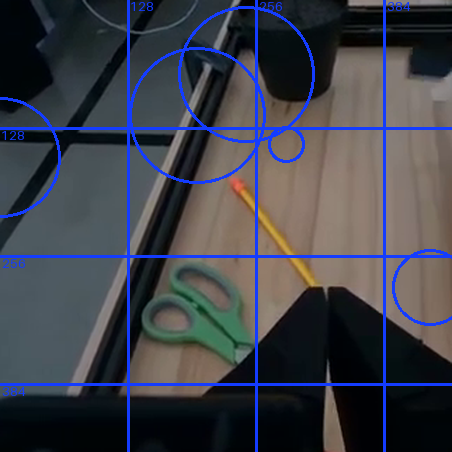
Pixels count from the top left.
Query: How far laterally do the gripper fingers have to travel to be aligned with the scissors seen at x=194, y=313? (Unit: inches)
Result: Left: 3.5 in.
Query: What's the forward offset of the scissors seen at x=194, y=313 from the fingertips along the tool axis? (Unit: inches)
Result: 8.7 in.
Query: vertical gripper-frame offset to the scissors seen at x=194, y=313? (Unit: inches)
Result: Down: 5.1 in.
